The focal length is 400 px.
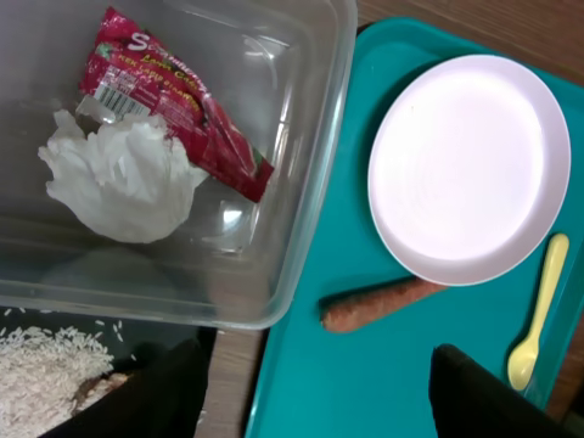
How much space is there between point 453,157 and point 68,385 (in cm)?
34.6

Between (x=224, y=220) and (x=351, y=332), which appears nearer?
(x=224, y=220)

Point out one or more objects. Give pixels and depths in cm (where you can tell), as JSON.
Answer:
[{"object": "clear tub", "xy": [296, 183]}, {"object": "plate", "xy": [467, 164], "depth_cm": 32.8}, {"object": "red wrapper", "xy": [174, 102], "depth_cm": 26.6}]

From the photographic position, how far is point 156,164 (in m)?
0.252

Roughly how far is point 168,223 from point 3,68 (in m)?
0.139

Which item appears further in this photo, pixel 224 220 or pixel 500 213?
pixel 500 213

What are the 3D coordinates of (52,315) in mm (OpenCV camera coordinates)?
(-172, 70, 296)

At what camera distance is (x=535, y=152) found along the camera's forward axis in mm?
335

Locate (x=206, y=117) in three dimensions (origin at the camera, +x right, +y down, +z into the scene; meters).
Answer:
(-0.055, -0.066, 0.263)

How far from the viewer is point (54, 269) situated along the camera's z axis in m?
0.255

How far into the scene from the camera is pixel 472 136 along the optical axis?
1.061ft

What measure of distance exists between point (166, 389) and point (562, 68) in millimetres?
403

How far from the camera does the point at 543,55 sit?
32.5cm

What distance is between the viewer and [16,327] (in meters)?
0.293

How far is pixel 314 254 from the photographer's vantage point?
0.323m

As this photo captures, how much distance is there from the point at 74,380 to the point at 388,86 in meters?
0.323

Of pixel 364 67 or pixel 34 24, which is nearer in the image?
pixel 34 24

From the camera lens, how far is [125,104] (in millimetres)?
265
